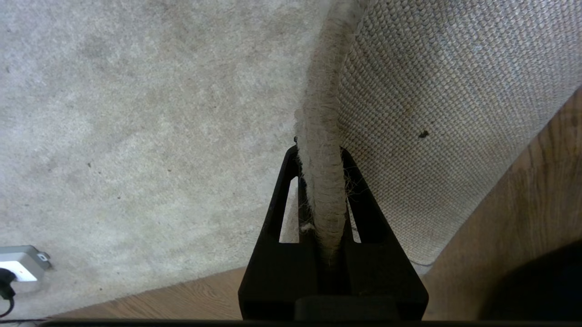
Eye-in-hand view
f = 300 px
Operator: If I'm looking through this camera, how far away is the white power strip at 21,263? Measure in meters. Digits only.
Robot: 0.42
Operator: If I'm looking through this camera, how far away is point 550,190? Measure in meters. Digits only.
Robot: 0.39
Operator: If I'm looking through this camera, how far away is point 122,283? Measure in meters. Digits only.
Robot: 0.48
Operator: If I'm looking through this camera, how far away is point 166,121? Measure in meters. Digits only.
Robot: 0.32
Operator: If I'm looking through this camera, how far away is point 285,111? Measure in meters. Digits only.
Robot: 0.31
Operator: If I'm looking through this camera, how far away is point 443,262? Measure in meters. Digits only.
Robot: 0.47
